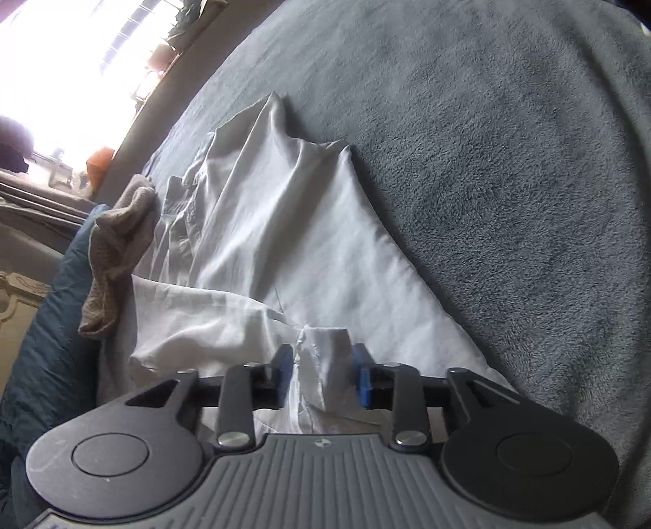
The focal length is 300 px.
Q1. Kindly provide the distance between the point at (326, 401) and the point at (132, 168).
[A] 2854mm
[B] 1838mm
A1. [B] 1838mm

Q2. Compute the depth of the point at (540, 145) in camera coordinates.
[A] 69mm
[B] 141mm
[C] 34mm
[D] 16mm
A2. [B] 141mm

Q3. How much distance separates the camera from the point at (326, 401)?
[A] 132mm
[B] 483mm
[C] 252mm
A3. [A] 132mm

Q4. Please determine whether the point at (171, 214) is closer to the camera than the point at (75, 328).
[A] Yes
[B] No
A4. [A] Yes

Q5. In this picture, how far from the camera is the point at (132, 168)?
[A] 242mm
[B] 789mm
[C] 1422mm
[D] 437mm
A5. [C] 1422mm

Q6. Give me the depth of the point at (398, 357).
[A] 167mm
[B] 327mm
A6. [A] 167mm

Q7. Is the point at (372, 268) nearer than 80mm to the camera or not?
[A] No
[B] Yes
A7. [A] No

